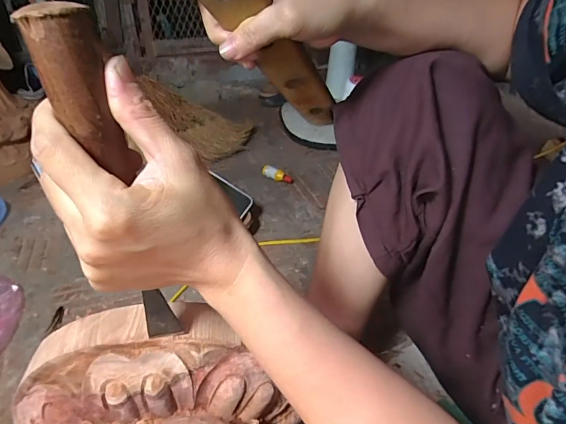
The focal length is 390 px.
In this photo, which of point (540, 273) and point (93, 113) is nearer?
point (93, 113)

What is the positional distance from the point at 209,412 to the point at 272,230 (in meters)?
0.474

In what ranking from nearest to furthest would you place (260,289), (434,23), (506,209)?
1. (260,289)
2. (434,23)
3. (506,209)

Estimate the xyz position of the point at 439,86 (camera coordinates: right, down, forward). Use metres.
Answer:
(0.130, -0.105, 0.326)

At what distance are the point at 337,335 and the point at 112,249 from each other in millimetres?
129

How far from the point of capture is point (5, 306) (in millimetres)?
581

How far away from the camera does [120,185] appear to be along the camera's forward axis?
172 millimetres

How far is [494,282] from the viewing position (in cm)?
32.9

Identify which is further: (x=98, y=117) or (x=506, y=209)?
(x=506, y=209)

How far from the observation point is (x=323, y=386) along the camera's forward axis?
20.9 cm

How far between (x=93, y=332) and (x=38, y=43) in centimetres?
19.5

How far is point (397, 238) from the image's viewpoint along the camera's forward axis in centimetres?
36.1

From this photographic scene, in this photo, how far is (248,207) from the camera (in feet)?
2.328

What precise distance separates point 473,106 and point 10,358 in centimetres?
63.7

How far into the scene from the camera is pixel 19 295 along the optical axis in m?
0.598

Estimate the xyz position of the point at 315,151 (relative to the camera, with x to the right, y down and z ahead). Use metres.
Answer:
(0.081, -0.154, 0.990)

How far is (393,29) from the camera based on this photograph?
0.309 m

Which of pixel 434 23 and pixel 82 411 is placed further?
pixel 434 23

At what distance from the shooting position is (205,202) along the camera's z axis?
7.62 inches

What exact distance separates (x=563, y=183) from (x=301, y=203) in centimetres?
57.5

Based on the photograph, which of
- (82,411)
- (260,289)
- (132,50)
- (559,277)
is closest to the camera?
(260,289)

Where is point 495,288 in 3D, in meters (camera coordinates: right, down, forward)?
(0.179, 0.065, 0.329)

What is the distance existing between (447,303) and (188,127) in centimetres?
71.2
